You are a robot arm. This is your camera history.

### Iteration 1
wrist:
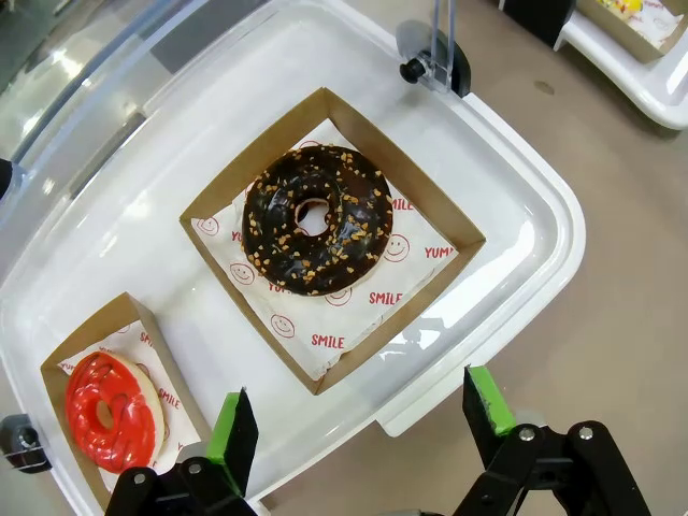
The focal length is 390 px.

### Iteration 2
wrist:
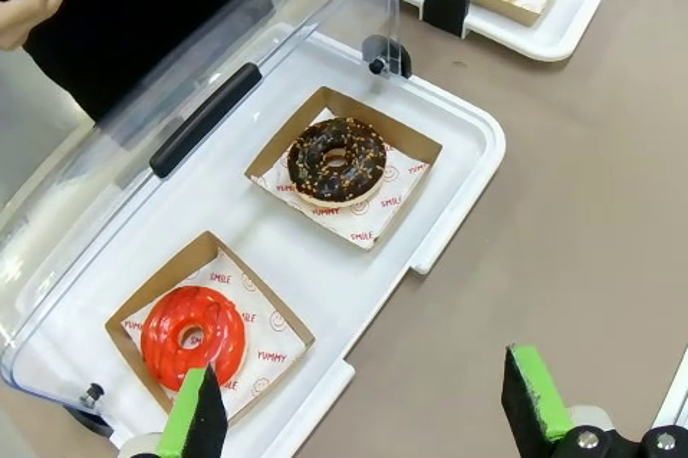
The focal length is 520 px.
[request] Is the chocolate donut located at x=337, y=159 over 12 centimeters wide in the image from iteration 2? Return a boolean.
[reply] false
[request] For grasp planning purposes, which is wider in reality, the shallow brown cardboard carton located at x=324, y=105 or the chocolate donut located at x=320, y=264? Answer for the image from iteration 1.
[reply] shallow brown cardboard carton
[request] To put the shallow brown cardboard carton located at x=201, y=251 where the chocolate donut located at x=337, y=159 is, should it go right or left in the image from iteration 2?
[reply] right
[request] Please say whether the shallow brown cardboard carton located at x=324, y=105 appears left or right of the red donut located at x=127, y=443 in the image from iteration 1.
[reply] right
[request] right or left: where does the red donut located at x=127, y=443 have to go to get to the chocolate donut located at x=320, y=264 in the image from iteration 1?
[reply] right
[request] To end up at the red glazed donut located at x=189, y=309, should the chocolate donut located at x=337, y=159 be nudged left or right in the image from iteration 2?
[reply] left
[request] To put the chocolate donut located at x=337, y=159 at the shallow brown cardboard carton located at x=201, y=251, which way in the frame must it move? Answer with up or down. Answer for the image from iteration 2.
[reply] down
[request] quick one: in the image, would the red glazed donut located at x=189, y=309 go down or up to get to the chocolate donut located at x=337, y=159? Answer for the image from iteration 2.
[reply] up
